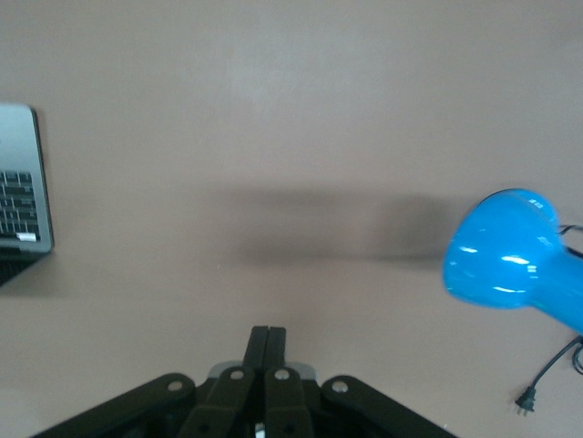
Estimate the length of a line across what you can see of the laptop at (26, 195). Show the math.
Actual size ≈ 22.5 cm
Edges: (26, 106), (26, 267)
Size in the image = 267 - 106 = 161 px
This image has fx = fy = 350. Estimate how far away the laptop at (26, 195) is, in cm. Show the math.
Distance = focal length × actual size / size in the image = 350 × 22.5 / 161 = 48.9 cm
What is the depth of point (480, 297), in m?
0.31
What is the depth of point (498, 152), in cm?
50.8
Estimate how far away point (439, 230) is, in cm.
53.9
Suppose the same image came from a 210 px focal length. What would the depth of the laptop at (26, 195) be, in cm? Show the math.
Distance = focal length × actual size / size in the image = 210 × 22.5 / 161 = 29.3 cm
